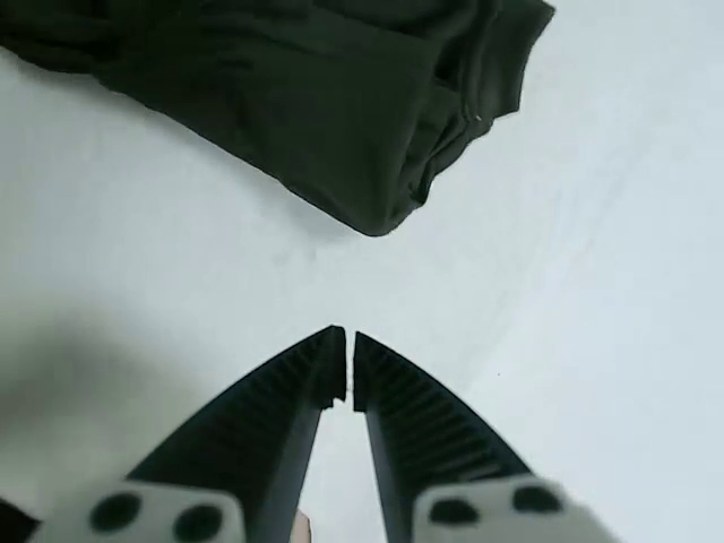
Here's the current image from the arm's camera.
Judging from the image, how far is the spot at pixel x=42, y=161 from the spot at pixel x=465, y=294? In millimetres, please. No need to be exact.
199
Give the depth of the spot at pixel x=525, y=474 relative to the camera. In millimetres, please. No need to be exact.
82
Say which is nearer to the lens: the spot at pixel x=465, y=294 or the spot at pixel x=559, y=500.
spot at pixel x=559, y=500
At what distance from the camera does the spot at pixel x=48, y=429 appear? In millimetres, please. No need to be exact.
236
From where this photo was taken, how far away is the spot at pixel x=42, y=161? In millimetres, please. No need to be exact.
219
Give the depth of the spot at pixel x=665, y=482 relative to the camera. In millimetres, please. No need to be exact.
281
